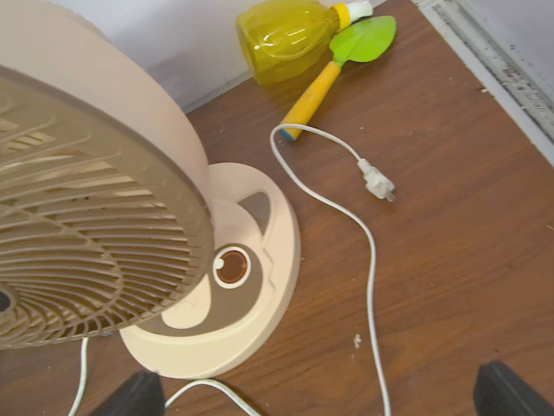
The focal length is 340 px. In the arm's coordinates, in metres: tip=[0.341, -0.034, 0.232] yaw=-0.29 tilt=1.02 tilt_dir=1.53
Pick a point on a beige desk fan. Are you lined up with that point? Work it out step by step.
Beige desk fan: at (21, 208)
Spot straight below the gripper: (404, 393)
Gap right in the image ≈ -0.104 m
Gap up in the image ≈ 0.055 m
Image right, in the arm's axes = (cos(yaw), sin(yaw)) = (cos(-0.29), sin(-0.29)) = (0.958, -0.286)
Image up, in the arm's axes = (-sin(yaw), cos(yaw)) = (0.286, 0.958)
Move = gap right × image right + gap up × image up = -0.104 × (0.958, -0.286) + 0.055 × (0.286, 0.958) = (-0.084, 0.082) m
New position = tip + move = (0.341, -0.034) + (-0.084, 0.082) = (0.257, 0.048) m
Length of the move = √((-0.084)² + 0.082²) = 0.117 m
Lined up (within 0.02 m)? 0.117 ≥ 0.02, so no
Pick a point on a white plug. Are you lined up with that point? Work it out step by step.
White plug: at (378, 182)
Spot straight below the gripper: (404, 393)
Gap right in the image ≈ 0.000 m
Gap up in the image ≈ 0.168 m
Image right, in the arm's axes = (cos(yaw), sin(yaw)) = (cos(-0.29), sin(-0.29)) = (0.958, -0.286)
Image up, in the arm's axes = (-sin(yaw), cos(yaw)) = (0.286, 0.958)
Move = gap right × image right + gap up × image up = 0.000 × (0.958, -0.286) + 0.168 × (0.286, 0.958) = (0.048, 0.161) m
New position = tip + move = (0.341, -0.034) + (0.048, 0.161) = (0.389, 0.127) m
Length of the move = √(0.048² + 0.161²) = 0.168 m
Lined up (within 0.02 m)? 0.168 ≥ 0.02, so no
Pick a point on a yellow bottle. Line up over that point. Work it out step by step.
Yellow bottle: at (286, 29)
Spot straight below the gripper: (404, 393)
Gap right in the image ≈ -0.080 m
Gap up in the image ≈ 0.349 m
Image right, in the arm's axes = (cos(yaw), sin(yaw)) = (cos(-0.29), sin(-0.29)) = (0.958, -0.286)
Image up, in the arm's axes = (-sin(yaw), cos(yaw)) = (0.286, 0.958)
Move = gap right × image right + gap up × image up = -0.080 × (0.958, -0.286) + 0.349 × (0.286, 0.958) = (0.023, 0.357) m
New position = tip + move = (0.341, -0.034) + (0.023, 0.357) = (0.364, 0.323) m
Length of the move = √(0.023² + 0.357²) = 0.358 m
Lined up before moving (within 0.02 m)? 0.358 ≥ 0.02, so no
